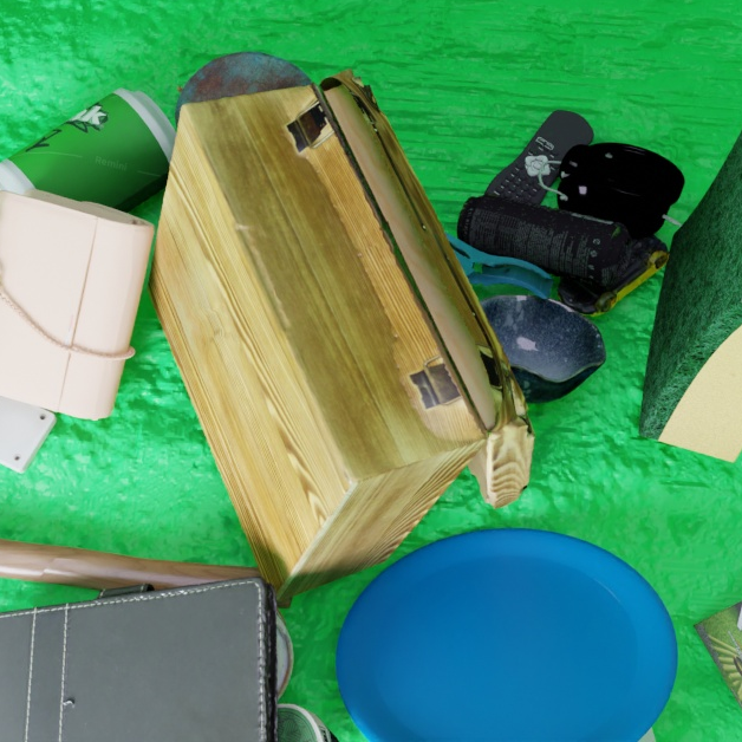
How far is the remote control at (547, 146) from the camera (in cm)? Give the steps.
Edges: (580, 115), (510, 199)
Real span across the line of sight ≈ 9.7 cm
Span in the image = √((580 - 510)² + (199 - 115)²) = 109 px
Focal length ≈ 1080 px
Depth = focal length × real span / span in the image = 1080 × 9.7 / 109 = 96.1 cm
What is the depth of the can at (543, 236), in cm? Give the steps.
Edges: (459, 215), (624, 259)
Real span across the line of sight ≈ 13.9 cm
Span in the image = √((624 - 459)² + (259 - 215)²) = 171 px
Depth = focal length × real span / span in the image = 1080 × 13.9 / 171 = 87.8 cm
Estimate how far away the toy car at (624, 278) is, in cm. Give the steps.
Edges: (564, 304), (668, 250)
Real span across the line of sight ≈ 9.8 cm
Span in the image = √((668 - 564)² + (304 - 250)²) = 117 px
Depth = focal length × real span / span in the image = 1080 × 9.8 / 117 = 90.5 cm
